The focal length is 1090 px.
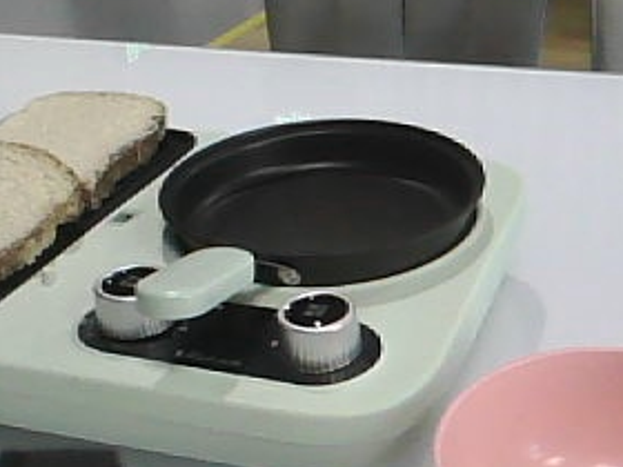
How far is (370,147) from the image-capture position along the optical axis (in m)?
0.614

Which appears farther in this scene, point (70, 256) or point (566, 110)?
point (566, 110)

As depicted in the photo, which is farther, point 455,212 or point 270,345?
point 455,212

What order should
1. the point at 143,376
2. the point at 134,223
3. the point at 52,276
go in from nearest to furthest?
1. the point at 143,376
2. the point at 52,276
3. the point at 134,223

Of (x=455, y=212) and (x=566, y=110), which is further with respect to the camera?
(x=566, y=110)

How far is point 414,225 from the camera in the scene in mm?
549

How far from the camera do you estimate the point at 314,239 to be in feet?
1.781

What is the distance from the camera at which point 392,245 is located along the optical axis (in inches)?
19.27

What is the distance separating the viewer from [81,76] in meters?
0.983

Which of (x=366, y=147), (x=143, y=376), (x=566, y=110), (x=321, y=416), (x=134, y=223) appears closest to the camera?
(x=321, y=416)

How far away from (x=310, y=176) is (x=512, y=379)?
0.224 meters

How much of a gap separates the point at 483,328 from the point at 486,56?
1.323 meters

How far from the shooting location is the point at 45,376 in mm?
456

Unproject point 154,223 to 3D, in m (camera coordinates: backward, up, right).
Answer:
(-0.567, 0.005, -0.080)

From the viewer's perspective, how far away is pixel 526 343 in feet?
1.800

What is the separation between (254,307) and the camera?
0.478 metres

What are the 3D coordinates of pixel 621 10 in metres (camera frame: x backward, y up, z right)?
(-1.248, 0.259, 0.359)

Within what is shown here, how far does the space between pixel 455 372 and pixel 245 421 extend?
9.4 cm

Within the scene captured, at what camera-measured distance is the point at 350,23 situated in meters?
1.869

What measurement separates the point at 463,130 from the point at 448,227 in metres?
0.327

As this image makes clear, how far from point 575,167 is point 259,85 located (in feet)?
1.016

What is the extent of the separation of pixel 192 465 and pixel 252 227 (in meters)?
0.131

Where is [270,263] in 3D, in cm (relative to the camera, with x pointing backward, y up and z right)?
(-49.0, -1.3, -1.8)
